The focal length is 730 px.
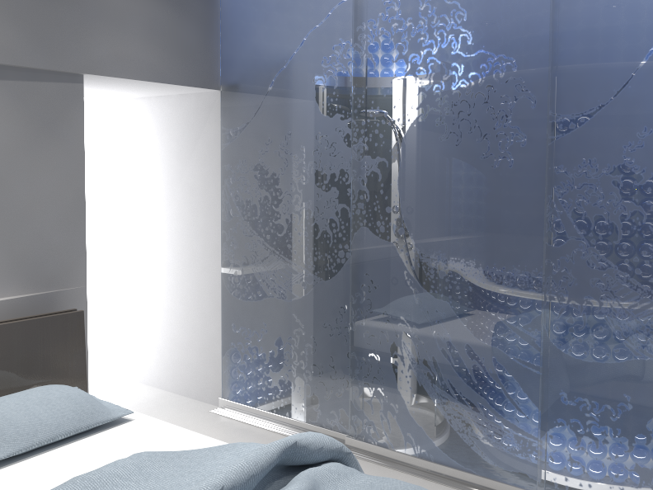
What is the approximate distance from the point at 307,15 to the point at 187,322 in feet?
6.98

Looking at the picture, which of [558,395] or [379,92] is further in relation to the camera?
[379,92]

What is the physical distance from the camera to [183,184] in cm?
476

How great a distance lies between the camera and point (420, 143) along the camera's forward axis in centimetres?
357

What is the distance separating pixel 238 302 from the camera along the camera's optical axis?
4.49 m

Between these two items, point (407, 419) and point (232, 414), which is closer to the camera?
point (407, 419)

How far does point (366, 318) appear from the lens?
387cm

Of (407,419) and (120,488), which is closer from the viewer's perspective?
(120,488)

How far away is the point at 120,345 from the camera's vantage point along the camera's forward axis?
5.32 metres

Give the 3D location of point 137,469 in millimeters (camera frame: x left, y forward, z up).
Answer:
(656, 2561, -778)

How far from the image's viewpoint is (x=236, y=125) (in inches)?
173

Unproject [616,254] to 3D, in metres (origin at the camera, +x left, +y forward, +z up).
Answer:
(-1.19, 3.02, -0.04)

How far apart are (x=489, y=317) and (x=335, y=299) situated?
3.04ft

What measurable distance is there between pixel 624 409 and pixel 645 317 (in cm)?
40

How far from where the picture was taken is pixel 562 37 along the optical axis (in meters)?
3.07

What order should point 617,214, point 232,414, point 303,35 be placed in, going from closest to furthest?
1. point 617,214
2. point 303,35
3. point 232,414

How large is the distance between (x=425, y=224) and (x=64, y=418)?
1.85 m

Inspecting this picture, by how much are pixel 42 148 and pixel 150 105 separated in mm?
1418

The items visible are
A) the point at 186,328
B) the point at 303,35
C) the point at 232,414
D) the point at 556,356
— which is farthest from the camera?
the point at 186,328

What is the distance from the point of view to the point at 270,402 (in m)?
4.38

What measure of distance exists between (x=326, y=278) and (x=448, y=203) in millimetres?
879

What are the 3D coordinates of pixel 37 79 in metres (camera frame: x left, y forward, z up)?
(1.41, 3.54, 0.81)

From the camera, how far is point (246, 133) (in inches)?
171
